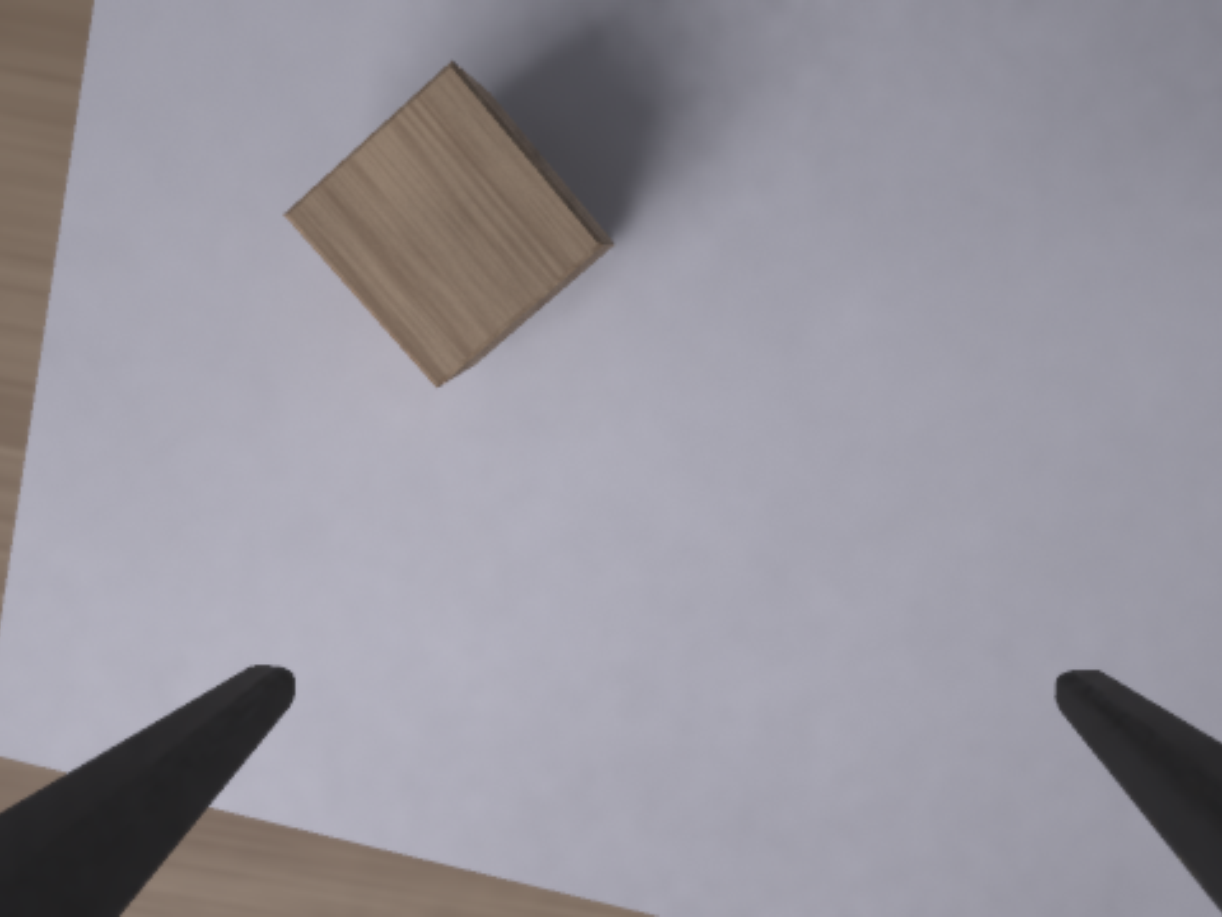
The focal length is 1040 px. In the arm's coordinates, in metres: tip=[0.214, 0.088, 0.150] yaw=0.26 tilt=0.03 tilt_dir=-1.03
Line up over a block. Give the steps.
Block: pixel (449, 225)
Going straight down, the gripper lands at: (671, 494)
Gap right in the image ≈ -0.044 m
Gap up in the image ≈ 0.065 m
Image right, in the arm's axes = (cos(yaw), sin(yaw)) = (cos(0.26), sin(0.26)) = (0.966, 0.257)
Image up, in the arm's axes = (-sin(yaw), cos(yaw)) = (-0.257, 0.966)
Move = gap right × image right + gap up × image up = -0.044 × (0.966, 0.257) + 0.065 × (-0.257, 0.966) = (-0.059, 0.051) m
Goal = tip + move = (0.214, 0.088) + (-0.059, 0.051) = (0.155, 0.139) m
Distance to move = √((-0.059)² + 0.051²) = 0.078 m
Lined up already (within 0.02 m)? 0.078 ≥ 0.02, so no
